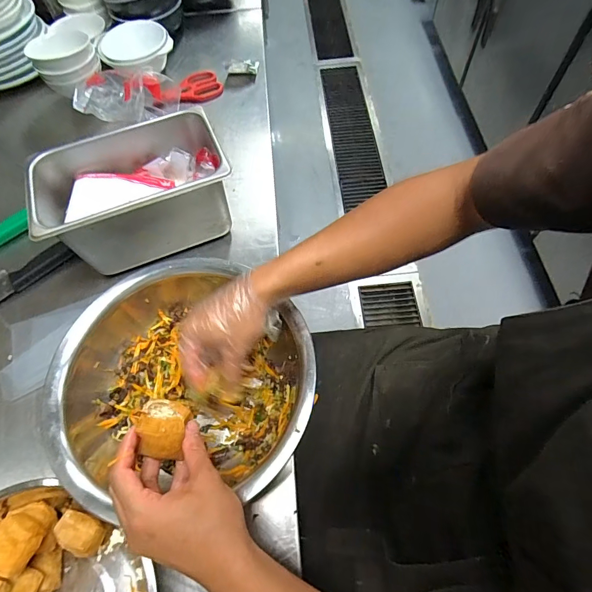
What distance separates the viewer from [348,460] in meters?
0.49

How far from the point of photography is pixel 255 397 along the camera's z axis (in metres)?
0.49

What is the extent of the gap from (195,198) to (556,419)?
464mm

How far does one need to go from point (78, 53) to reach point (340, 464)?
878 mm

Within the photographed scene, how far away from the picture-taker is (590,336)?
9.09 inches

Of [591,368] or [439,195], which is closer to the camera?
[591,368]

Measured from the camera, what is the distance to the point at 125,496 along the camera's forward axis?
297 millimetres

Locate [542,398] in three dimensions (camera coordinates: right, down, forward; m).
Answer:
(0.165, 0.068, 0.252)

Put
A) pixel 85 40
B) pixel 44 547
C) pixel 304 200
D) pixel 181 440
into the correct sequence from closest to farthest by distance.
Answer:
pixel 181 440, pixel 44 547, pixel 85 40, pixel 304 200

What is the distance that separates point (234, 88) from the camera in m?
0.81

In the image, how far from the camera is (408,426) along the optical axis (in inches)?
17.94

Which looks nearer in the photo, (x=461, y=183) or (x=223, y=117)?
(x=461, y=183)

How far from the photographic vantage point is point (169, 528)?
0.949 feet

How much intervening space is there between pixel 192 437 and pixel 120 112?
0.69 meters

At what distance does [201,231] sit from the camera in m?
0.58

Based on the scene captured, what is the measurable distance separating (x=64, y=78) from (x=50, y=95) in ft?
0.18

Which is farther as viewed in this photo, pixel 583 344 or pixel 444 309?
pixel 444 309

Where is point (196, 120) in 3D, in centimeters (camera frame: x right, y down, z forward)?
(-14.9, -26.2, 56.3)

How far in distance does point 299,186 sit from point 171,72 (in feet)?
2.75

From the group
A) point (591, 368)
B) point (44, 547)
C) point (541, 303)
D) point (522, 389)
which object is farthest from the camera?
point (541, 303)

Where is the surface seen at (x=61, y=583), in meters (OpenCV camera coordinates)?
(-0.255, 0.313, 0.410)

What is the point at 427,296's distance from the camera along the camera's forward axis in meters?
1.39

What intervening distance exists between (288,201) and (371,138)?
2.363 ft
